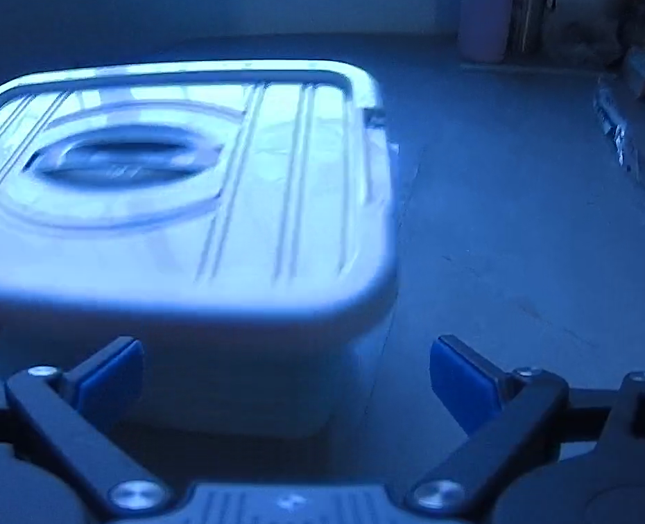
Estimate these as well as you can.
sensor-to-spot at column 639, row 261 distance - 47.0 cm.
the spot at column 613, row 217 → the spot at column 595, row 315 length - 15.5 cm.
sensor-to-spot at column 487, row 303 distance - 43.9 cm.
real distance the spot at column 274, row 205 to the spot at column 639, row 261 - 42.0 cm.
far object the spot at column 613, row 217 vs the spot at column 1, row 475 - The spot at column 613, row 217.
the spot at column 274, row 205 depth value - 25.5 cm.
